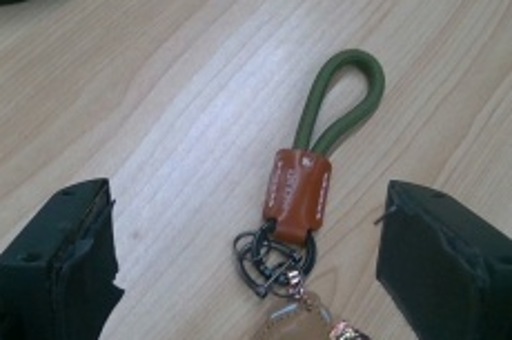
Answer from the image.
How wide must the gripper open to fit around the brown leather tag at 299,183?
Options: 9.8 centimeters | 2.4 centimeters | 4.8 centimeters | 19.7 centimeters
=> 2.4 centimeters
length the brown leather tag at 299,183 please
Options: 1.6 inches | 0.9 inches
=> 1.6 inches
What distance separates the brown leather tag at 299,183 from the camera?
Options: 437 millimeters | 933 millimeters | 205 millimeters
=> 205 millimeters
